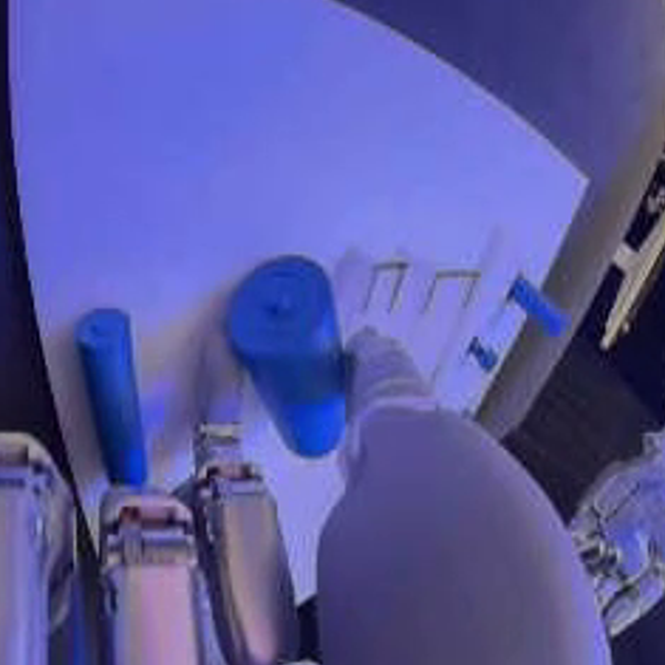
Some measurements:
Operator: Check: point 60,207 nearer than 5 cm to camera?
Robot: nope
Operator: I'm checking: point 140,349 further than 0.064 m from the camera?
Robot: yep
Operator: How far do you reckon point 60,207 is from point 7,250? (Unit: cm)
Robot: From point 60,207 to point 7,250 it is 1.6 cm.
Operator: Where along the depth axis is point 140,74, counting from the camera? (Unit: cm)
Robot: Seen from the camera, point 140,74 lies at a depth of 7.7 cm.
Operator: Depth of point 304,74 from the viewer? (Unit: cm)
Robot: The range from the camera to point 304,74 is 10.7 cm.
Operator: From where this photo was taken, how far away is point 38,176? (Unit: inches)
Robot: Point 38,176 lies at roughly 2.7 in from the camera.
